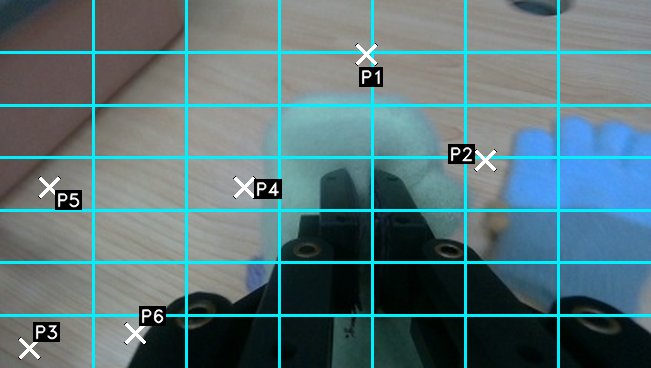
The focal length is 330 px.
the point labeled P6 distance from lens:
17 centimetres
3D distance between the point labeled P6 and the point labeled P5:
12 centimetres
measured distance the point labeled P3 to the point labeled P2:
26 centimetres
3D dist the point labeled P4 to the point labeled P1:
14 centimetres
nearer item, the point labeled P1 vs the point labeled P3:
the point labeled P3
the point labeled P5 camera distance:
22 centimetres
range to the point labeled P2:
20 centimetres
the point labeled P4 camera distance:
20 centimetres
